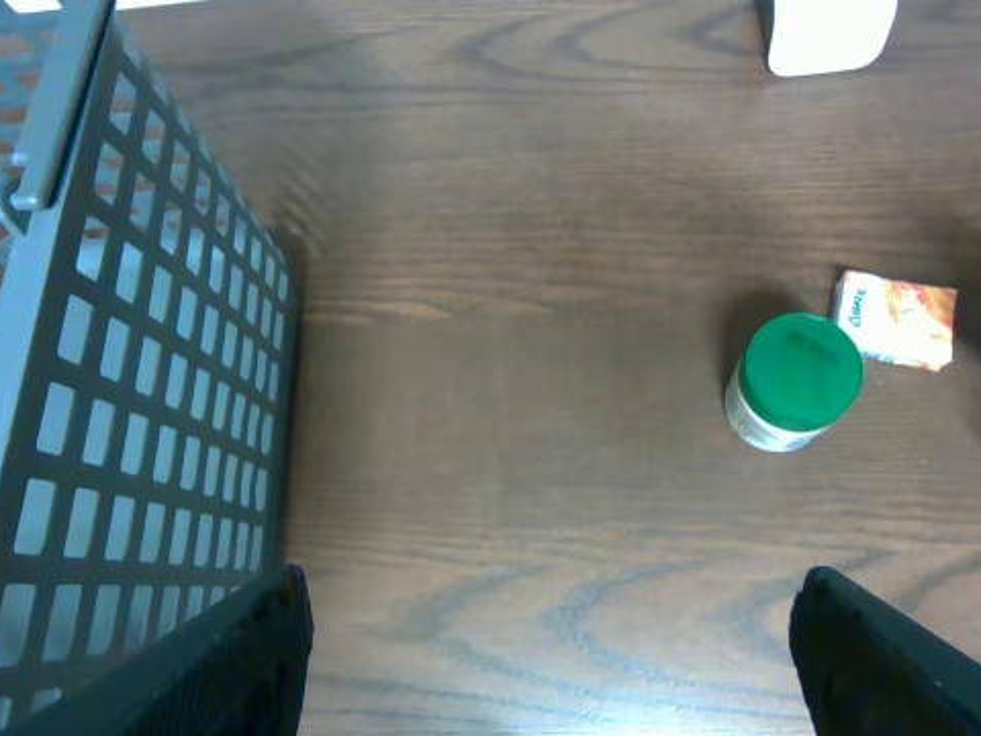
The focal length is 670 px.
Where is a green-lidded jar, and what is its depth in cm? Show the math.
Pixel: (798, 377)
Opposite edges: (751, 343), (832, 424)
Span in pixels = sqrt((832 - 751)**2 + (424 - 343)**2) = 115 px
True span ~ 6.2 cm
Distance = focal length * true span / span in pixels = 670 * 6.2 / 115 = 36.1 cm
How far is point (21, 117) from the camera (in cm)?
37.4
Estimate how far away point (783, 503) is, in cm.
43.3
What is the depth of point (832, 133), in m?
0.513
